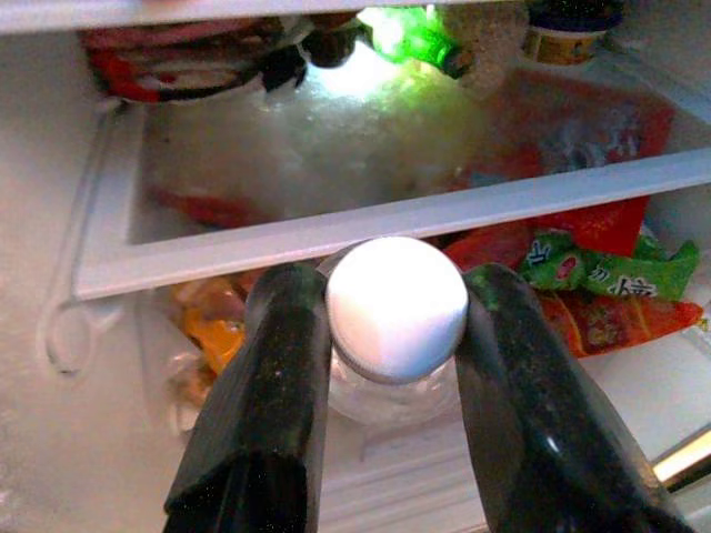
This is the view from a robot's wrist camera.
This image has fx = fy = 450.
- distance from camera to the white cap? (in cm)
- 8.9 centimetres
- Planning a pinch grasp on the white cap: how wide is it? (in cm)
- 2.7 centimetres
- How far off is the bottle at 403,33 from the white cap at 396,293? (in cm)
- 47.4 centimetres
